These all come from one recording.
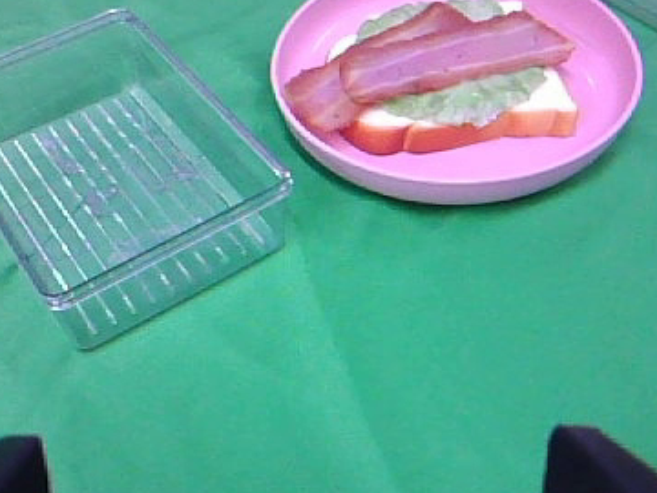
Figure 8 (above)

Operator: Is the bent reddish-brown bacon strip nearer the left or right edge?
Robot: right
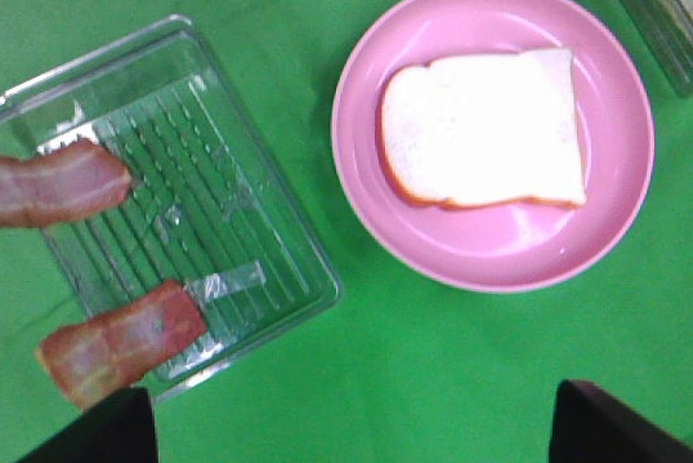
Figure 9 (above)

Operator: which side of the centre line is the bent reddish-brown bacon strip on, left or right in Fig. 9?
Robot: left
